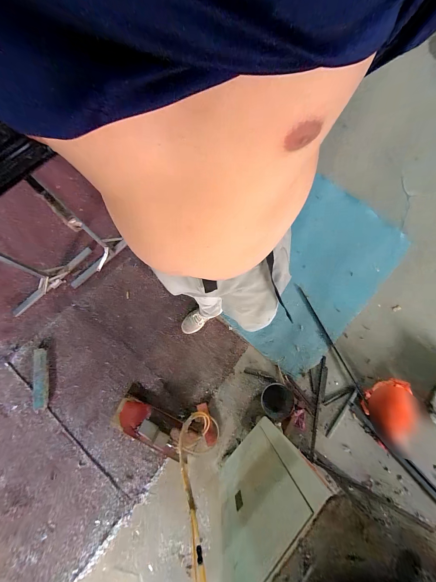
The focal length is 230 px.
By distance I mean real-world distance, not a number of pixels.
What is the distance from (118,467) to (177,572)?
1.775 feet

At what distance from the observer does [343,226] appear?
1.63 metres

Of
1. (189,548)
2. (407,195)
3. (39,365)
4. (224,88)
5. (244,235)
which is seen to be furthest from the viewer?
(407,195)

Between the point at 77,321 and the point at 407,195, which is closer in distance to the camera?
the point at 77,321

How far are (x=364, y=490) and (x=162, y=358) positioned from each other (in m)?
1.31

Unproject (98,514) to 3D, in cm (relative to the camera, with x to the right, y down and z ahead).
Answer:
(-62.5, 116.3, 118.7)

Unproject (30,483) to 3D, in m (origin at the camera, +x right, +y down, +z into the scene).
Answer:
(-1.005, 1.034, 1.222)

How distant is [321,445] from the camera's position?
1259mm

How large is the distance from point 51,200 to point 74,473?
1.42 metres

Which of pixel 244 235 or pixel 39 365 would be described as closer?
pixel 244 235

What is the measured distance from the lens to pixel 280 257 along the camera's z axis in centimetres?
49.7

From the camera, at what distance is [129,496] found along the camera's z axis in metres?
1.20

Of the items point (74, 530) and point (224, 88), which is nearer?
point (224, 88)

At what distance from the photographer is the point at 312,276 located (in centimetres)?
152.1

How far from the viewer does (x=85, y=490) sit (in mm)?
1213

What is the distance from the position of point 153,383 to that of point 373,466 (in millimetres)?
1300

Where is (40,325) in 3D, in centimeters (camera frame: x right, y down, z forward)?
(-111.7, 21.8, 143.5)

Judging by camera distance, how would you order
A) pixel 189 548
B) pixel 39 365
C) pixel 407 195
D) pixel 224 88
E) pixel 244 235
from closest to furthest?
pixel 224 88
pixel 244 235
pixel 189 548
pixel 39 365
pixel 407 195

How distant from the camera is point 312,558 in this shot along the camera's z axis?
451 millimetres

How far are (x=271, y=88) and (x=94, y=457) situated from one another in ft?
5.44

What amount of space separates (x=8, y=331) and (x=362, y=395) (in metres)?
2.21

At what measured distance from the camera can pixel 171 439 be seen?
3.910 feet

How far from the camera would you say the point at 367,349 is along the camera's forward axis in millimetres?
1421
